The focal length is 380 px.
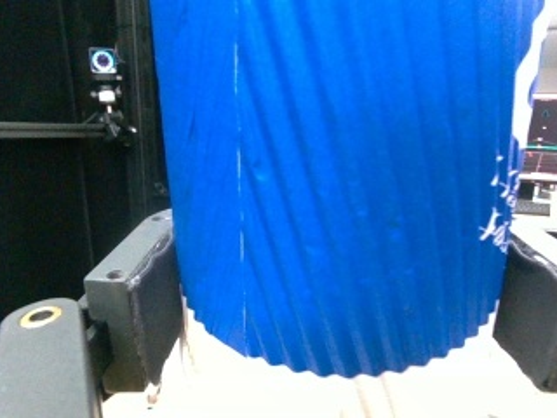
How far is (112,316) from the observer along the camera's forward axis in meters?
0.07

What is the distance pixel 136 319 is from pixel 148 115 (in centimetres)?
127.7

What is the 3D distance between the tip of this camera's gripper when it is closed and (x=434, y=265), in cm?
5.6

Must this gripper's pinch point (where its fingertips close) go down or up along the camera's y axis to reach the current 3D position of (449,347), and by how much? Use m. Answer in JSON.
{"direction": "down", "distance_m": 0.017}

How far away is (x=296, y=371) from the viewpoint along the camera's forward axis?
0.201 feet

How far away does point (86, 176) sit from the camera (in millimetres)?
1183

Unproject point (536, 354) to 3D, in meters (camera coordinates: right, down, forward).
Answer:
(0.051, 0.028, 0.071)

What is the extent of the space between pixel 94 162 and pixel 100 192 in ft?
0.31

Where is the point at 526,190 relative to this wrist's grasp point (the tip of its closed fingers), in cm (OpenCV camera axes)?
(103.0, -8.3, 141.9)

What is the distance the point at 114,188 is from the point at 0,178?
1.086ft

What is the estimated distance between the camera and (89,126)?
3.803 ft

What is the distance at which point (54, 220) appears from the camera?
110.9cm

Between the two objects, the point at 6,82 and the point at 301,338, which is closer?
the point at 301,338

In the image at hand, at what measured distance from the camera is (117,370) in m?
0.07

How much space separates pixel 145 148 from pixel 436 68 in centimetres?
129.4

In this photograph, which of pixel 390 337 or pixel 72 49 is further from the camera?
pixel 72 49

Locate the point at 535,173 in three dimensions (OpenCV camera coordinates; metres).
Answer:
(1.061, -0.148, 1.500)

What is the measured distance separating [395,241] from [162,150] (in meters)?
1.32

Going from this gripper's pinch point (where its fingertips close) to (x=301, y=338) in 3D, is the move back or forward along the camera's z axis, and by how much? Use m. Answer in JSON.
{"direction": "back", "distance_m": 0.052}

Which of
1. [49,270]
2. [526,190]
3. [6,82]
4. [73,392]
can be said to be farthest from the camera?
[526,190]

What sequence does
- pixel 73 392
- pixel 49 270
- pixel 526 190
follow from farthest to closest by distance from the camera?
1. pixel 526 190
2. pixel 49 270
3. pixel 73 392

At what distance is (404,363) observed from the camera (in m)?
0.06

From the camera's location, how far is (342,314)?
5.8cm

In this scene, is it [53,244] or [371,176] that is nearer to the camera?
[371,176]

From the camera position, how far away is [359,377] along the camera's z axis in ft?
0.20

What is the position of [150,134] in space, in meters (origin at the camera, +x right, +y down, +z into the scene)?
(-0.414, -0.241, 1.254)

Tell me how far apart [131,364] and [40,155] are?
1178 millimetres
